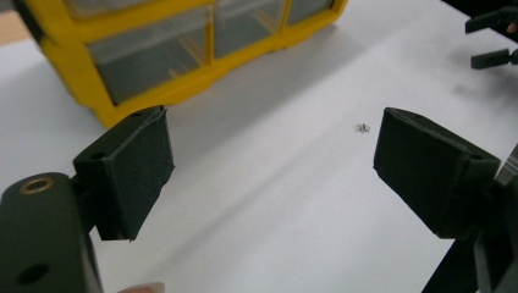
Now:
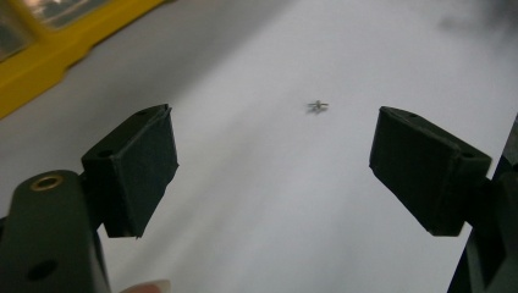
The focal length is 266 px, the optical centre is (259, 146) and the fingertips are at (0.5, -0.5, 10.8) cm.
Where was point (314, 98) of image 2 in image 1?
[361, 121]
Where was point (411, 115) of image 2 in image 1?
[416, 116]
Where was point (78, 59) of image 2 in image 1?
[219, 78]
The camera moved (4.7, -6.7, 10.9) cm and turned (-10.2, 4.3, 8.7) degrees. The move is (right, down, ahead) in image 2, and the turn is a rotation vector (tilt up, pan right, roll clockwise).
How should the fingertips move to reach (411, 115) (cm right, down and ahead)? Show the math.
In image 1: (416, 116)
Lens distortion: small
Corrected for the turn = (416, 116) rotated by (10.2, -4.3, -8.7) degrees = (387, 46)
Shift in y = 46 - 115 = -69 px
Pixels from centre = 46 - 146 = -100 px
Depth = (focal length · move down - pixels from centre · move ahead) / shift = (266 · (-6.7) - (-100) · 10.9) / (-69) = (-1782.2 - (-1090)) / (-69) = -692.2 / (-69) = 10.0 cm
Right of the camera = (x - centre x) · depth / focal length = (411 - 259) · 10.0 / 266 = 5.7 cm
Down from the camera = (y - centre y) · depth / focal length = (115 - 146) · 10.0 / 266 = -1.2 cm
Offset = (right, down, depth) - fingertips = (5.7, -1.2, 10.0) - (0.5, -0.5, 10.8) = (5.2, -0.7, -0.8) cm
Between the fingers? no
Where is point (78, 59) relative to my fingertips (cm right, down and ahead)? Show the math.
In image 1: (219, 78)
Lens distortion: small
Corrected for the turn = (219, 78) rotated by (10.2, -4.3, -8.7) degrees = (181, 32)
Shift in x = 181 - 78 = 103 px
Pixels from centre = 181 - 259 = -78 px
Depth = (focal length · move right - pixels from centre · move ahead) / shift = (266 · 4.7 - (-78) · 10.9) / 103 = (1250.2 - (-850.2)) / 103 = 2100.4 / 103 = 20.4 cm
Right of the camera ≈ -14.0 cm
Down from the camera ≈ -6.8 cm
Offset = (right, down, depth) - fingertips = (-14.0, -6.8, 20.4) - (0.5, -0.5, 10.8) = (-14.5, -6.3, 9.6) cm
Between the fingers? no
